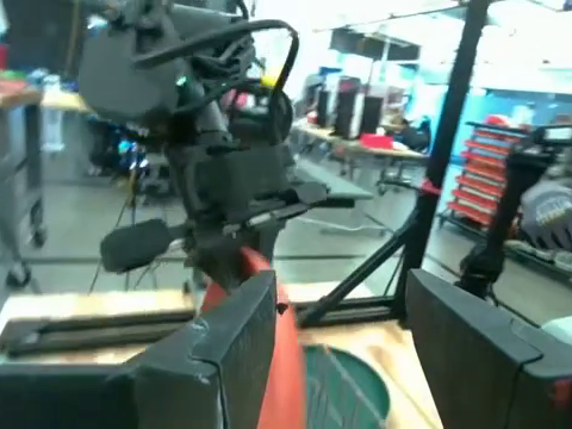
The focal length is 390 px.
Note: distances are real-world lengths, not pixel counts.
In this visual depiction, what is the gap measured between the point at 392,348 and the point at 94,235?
8.516ft

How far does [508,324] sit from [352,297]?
889mm

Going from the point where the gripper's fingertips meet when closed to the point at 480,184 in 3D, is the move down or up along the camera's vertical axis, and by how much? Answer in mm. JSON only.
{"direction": "up", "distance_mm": 330}

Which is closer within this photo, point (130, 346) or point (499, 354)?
point (499, 354)

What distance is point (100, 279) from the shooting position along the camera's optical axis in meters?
2.267

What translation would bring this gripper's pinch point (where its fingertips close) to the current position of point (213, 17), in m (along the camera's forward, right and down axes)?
(0.215, -0.076, -0.183)

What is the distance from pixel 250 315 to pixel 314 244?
123.39 inches

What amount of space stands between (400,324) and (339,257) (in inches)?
85.80

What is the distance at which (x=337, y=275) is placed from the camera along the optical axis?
2.707 meters

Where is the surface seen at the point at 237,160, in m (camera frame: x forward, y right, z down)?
(0.283, -0.034, -0.039)

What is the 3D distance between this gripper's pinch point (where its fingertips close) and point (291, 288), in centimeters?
83.9

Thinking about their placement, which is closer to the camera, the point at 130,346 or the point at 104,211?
the point at 130,346

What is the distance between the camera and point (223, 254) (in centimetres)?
29.5

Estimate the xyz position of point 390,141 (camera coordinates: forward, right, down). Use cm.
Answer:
(342.1, 94.3, -65.9)

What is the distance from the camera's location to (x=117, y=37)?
0.254 metres

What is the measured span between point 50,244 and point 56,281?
0.519m

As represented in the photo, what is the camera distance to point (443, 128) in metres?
0.723

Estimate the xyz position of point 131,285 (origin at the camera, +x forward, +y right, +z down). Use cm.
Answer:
(228.4, -88.7, 41.1)

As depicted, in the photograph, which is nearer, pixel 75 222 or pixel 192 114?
pixel 192 114

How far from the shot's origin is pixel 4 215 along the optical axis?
6.469 ft

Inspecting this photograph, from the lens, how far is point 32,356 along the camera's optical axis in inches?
23.67

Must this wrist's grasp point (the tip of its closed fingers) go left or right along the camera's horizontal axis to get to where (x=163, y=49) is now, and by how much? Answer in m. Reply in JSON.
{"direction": "left", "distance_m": 0.094}

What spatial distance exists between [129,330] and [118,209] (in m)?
2.968

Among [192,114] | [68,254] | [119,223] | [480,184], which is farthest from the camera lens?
[480,184]

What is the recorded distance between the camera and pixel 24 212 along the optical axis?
2.112 metres

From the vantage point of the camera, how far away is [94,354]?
628 millimetres

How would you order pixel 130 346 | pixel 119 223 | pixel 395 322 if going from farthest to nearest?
pixel 119 223, pixel 395 322, pixel 130 346
